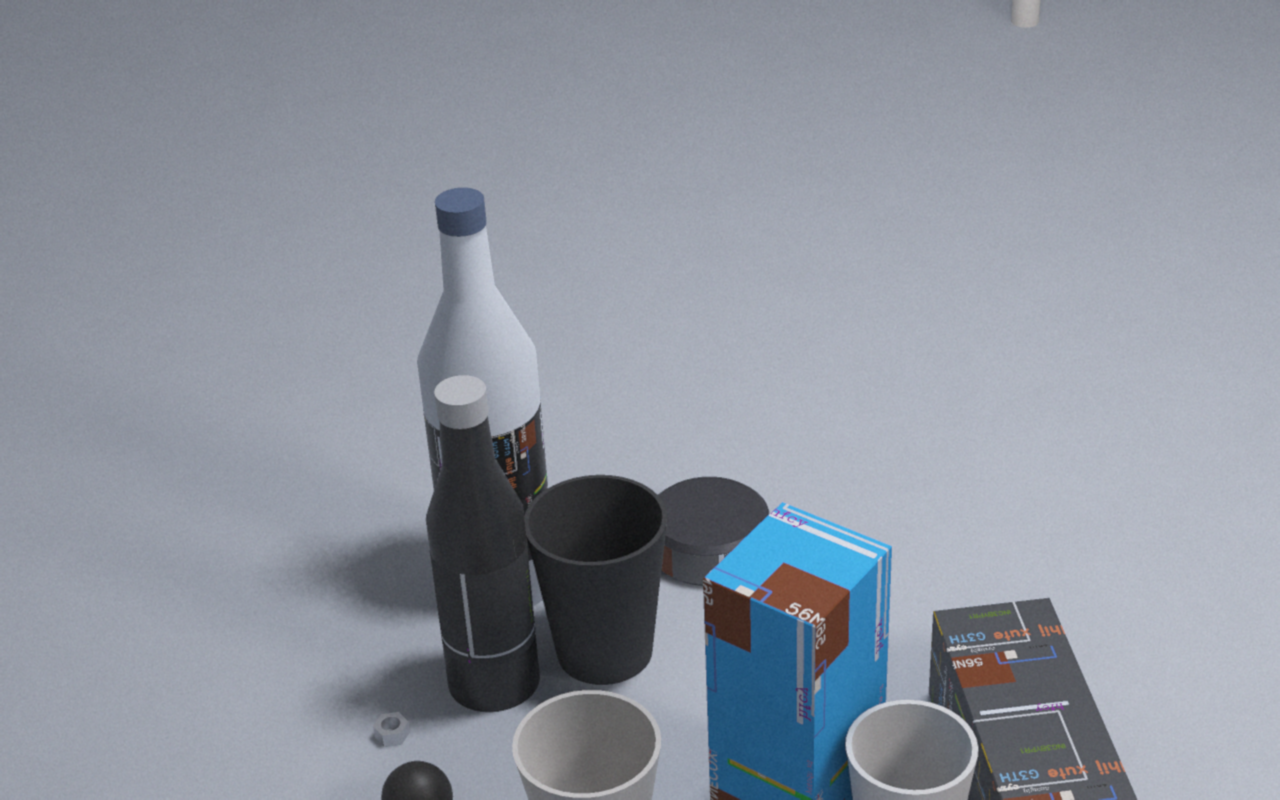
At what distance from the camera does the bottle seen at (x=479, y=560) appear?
4.0 ft

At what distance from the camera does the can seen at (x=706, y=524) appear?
4.5 ft

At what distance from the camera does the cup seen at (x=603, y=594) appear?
4.1 ft

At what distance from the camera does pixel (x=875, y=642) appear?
3.7 ft

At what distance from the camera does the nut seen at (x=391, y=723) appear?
4.2 ft

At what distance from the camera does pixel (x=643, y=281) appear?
5.6 ft

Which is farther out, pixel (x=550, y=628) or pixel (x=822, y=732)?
pixel (x=550, y=628)

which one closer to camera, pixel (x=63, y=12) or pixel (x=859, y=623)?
pixel (x=859, y=623)

